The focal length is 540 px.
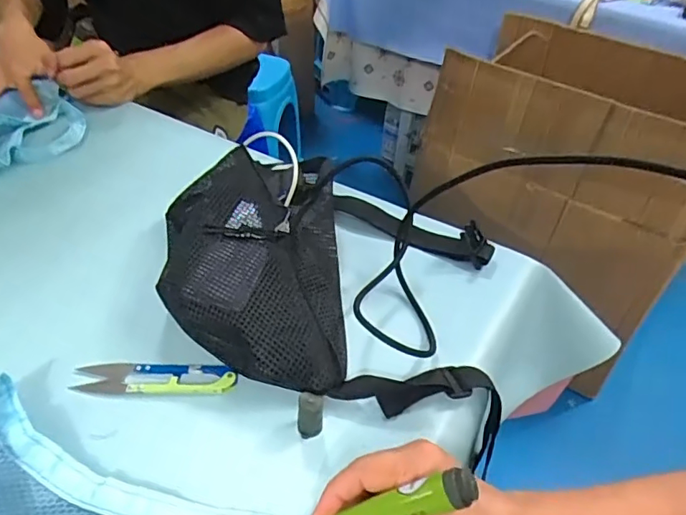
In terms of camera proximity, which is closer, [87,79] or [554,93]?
[87,79]

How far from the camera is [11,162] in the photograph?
1.931ft

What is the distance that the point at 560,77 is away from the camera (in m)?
1.271

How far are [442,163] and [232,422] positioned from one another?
903 millimetres

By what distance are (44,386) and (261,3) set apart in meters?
0.699

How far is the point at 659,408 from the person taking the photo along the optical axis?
1.381m

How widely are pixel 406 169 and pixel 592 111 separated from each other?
86.0 cm

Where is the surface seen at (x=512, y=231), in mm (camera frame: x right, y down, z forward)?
(361, -56, 1140)

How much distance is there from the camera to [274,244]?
0.442 metres

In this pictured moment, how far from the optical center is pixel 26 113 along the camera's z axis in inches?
25.72

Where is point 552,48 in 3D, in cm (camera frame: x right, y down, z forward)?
(47.4, -47.3, 121.6)

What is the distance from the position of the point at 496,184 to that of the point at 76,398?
92.0 cm

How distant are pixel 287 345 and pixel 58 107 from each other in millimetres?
491

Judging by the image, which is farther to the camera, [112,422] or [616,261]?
[616,261]

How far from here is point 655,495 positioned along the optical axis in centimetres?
30.5

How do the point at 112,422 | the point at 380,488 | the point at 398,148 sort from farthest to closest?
the point at 398,148
the point at 112,422
the point at 380,488

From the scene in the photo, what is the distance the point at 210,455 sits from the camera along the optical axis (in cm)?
36.2

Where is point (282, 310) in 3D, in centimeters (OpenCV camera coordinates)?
(-4.5, 4.0, 40.3)

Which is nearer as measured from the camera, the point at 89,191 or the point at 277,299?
the point at 277,299

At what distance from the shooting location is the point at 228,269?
420 millimetres

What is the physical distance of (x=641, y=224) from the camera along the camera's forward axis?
0.987 m

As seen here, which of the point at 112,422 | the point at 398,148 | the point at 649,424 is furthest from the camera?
the point at 398,148

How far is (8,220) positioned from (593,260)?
98.6cm
